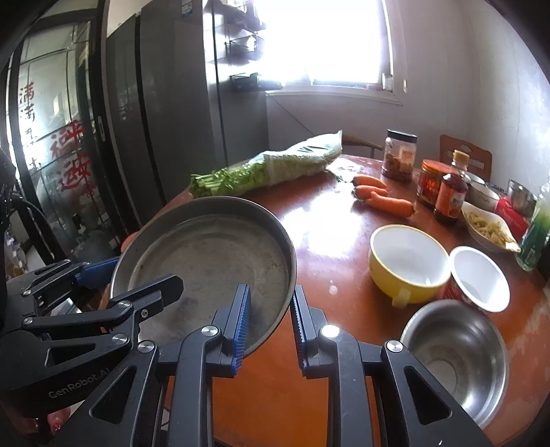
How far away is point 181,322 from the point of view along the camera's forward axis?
0.127 m

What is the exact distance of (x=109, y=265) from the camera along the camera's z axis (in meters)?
0.132

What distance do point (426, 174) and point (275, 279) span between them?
45.1 cm

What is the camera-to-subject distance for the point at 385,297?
0.219 meters

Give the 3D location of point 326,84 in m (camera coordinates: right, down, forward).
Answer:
(0.366, -1.010, 1.130)

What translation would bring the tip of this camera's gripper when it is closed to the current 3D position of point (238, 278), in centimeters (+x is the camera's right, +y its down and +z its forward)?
(-2.4, -0.6, 1.7)

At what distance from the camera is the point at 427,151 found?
1.058 m

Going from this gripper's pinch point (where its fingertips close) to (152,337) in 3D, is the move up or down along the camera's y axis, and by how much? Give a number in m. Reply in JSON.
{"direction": "down", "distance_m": 0.032}

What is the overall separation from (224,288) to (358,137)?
4.623ft

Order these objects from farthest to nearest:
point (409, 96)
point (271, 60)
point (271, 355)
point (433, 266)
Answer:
point (271, 60) → point (409, 96) → point (433, 266) → point (271, 355)

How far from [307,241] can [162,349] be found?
0.873 feet

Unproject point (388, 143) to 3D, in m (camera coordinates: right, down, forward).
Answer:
(0.335, -0.263, 0.502)

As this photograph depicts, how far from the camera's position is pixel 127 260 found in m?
0.141

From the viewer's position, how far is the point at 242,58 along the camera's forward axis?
860mm

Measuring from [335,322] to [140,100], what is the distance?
1334 mm

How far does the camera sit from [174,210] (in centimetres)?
16.8

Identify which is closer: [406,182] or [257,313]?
[257,313]

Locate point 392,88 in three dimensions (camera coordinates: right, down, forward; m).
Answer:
(0.765, -0.925, 0.935)

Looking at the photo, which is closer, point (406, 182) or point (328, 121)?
point (406, 182)

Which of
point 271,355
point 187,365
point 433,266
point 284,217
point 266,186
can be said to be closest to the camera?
point 187,365

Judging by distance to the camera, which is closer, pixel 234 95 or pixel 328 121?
pixel 234 95

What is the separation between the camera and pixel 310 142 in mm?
537

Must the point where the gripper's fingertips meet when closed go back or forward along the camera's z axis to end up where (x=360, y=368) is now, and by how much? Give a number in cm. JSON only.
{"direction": "back", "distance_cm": 7.2}

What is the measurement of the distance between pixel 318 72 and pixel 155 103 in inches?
41.31

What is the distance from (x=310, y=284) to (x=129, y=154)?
1.482 metres

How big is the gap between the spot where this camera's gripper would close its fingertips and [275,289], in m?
0.004

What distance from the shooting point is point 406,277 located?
24.2cm
